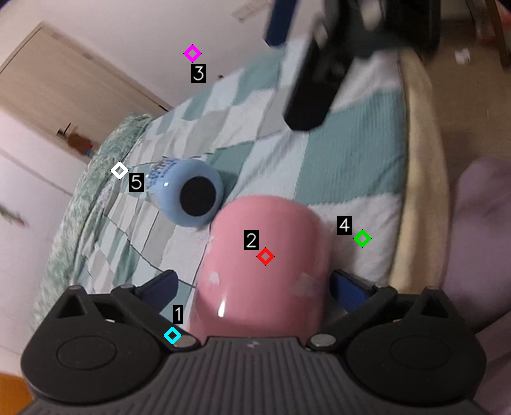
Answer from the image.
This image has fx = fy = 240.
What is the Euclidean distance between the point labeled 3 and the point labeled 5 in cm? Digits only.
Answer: 119.3
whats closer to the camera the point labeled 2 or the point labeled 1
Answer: point labeled 1
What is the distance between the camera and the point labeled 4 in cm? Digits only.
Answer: 13.6
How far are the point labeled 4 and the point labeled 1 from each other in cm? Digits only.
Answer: 12.0
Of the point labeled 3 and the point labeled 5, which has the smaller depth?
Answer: point labeled 5
